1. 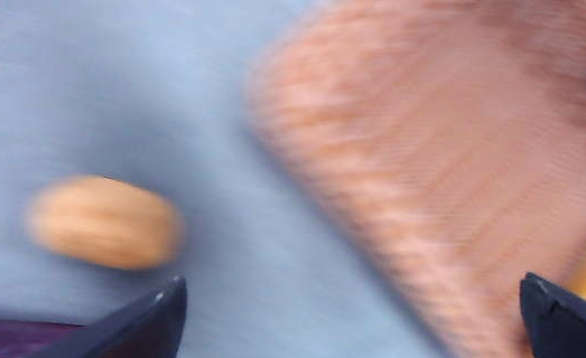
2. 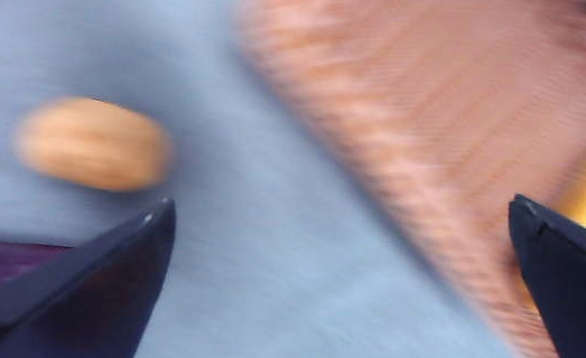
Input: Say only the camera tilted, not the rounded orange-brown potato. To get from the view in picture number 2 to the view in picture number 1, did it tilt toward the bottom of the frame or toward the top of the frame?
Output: Toward the top of the frame
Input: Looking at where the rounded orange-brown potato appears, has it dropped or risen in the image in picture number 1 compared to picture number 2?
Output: Dropped
